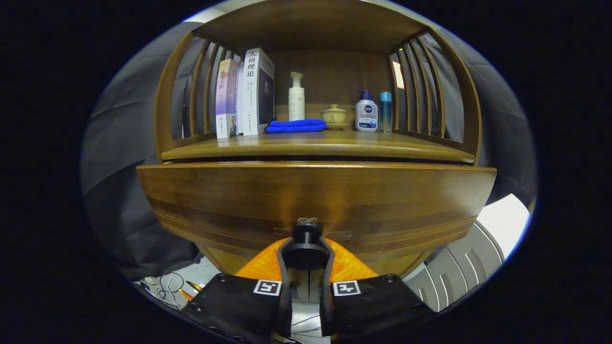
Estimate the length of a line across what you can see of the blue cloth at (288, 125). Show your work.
Physical size ≈ 13.2 cm
Edge pixels: (267, 126), (326, 125)
Apparent size = √((326 - 267)² + (126 - 125)²) = 59 px
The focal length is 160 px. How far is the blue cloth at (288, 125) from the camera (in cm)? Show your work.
Distance from the camera = focal length × physical size / apparent size = 160 × 13.2 / 59 = 35.8 cm
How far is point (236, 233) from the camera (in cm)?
16.3
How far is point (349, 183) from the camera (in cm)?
13.4
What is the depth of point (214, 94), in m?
0.28
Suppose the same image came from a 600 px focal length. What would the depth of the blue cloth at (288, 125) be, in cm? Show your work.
Distance from the camera = focal length × physical size / apparent size = 600 × 13.2 / 59 = 134.2 cm
